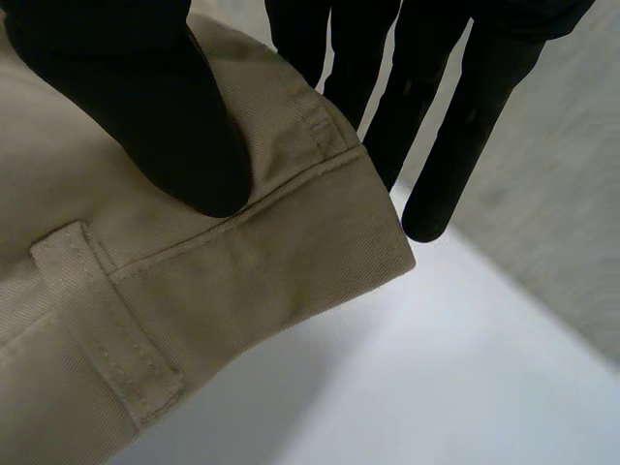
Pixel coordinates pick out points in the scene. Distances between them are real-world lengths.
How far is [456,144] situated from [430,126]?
455mm

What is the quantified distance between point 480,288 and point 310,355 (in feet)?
0.928

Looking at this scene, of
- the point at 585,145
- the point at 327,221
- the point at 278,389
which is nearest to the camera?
the point at 327,221

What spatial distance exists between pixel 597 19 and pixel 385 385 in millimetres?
468

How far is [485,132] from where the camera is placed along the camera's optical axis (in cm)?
11.7

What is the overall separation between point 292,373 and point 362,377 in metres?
0.044

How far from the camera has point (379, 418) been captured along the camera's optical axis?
0.207 metres

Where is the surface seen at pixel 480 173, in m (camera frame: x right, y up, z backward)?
(0.234, 0.075, -0.511)

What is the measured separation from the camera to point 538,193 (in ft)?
1.565

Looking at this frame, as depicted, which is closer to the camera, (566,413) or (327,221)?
(327,221)

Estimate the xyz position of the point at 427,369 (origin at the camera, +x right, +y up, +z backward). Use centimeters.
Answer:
(8.2, -9.5, -25.6)

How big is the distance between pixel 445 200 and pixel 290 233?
0.052m

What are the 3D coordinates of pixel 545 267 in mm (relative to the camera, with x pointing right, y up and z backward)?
(307, -49, -485)

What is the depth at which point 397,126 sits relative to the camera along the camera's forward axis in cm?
13.6

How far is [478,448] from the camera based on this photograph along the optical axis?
0.225m

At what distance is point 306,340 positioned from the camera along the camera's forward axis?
231mm

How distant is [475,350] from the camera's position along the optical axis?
0.311m

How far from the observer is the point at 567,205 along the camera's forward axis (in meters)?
0.462

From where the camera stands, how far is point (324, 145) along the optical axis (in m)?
0.106

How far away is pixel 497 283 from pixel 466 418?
0.923 feet

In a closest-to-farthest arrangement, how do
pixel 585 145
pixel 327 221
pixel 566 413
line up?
pixel 327 221, pixel 566 413, pixel 585 145

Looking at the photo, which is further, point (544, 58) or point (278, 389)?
point (544, 58)

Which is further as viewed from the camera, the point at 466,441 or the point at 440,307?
the point at 440,307
